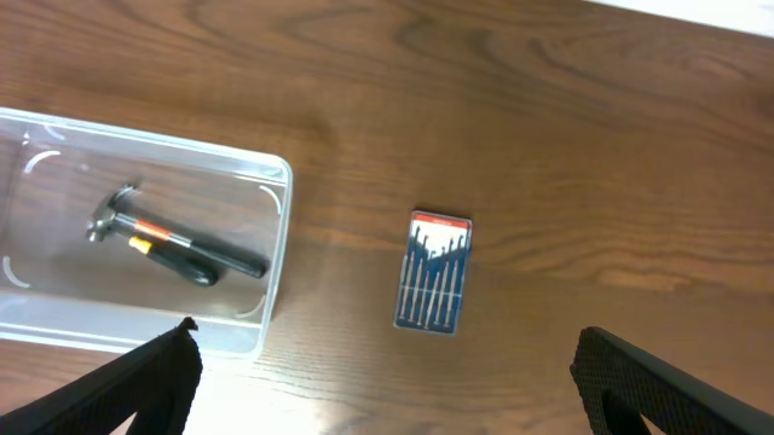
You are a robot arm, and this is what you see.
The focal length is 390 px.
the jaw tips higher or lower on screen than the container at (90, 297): Lower.
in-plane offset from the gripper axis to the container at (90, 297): 31.3 centimeters left, then 17.9 centimeters down.
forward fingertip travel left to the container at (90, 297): 26.5 centimeters.
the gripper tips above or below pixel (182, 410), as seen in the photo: Above.
